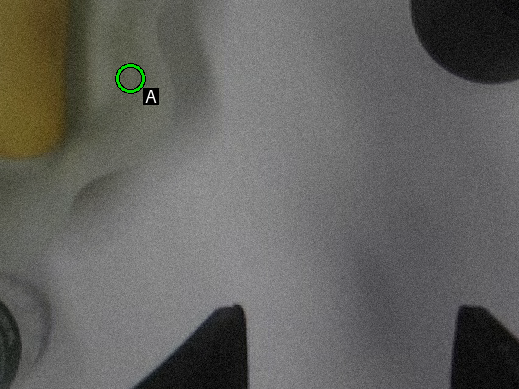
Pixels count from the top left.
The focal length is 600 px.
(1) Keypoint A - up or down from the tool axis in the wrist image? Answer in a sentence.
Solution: Shift up, then it points at keypoint A.
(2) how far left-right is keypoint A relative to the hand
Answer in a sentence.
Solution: That's 3.5 inches to the left.
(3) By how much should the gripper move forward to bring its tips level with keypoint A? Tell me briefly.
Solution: 5.8 inches from the fingertips.
